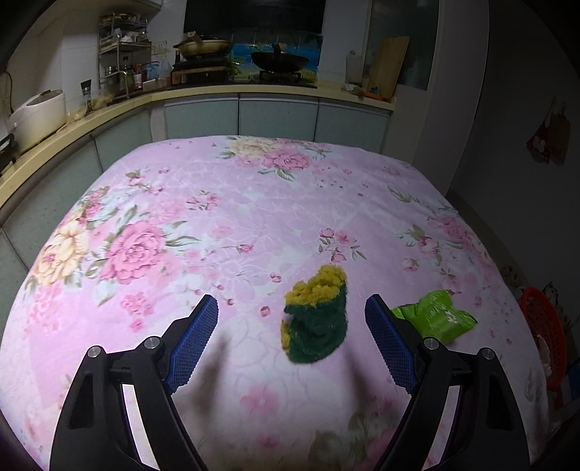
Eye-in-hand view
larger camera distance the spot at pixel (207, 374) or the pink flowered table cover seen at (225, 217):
the pink flowered table cover seen at (225, 217)
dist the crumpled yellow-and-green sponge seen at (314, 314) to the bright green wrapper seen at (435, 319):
102 millimeters
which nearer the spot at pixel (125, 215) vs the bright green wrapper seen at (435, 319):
the bright green wrapper seen at (435, 319)
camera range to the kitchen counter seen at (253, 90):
815 millimeters
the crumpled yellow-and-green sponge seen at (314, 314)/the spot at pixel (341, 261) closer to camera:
the crumpled yellow-and-green sponge seen at (314, 314)
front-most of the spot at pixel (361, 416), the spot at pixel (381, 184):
the spot at pixel (361, 416)
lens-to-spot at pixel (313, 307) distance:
115 millimeters
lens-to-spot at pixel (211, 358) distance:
130 millimeters
